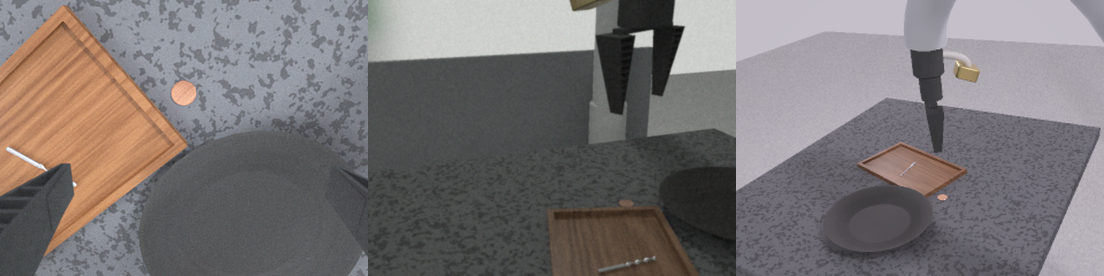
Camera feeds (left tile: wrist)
distance camera to the tray at pixel x=70, y=121 (mm)	264
depth of the plate at pixel x=248, y=215 (mm)	301
distance between the tray at pixel x=70, y=121 and the coin at pixel x=184, y=92 (mm)	101
the point at x=212, y=54 depth value (mm)	251
distance from camera to the point at x=249, y=179 (mm)	287
distance from the point at x=287, y=111 to the plate at pixel x=248, y=215 (mm)	107
the coin at pixel x=184, y=92 observed depth (mm)	259
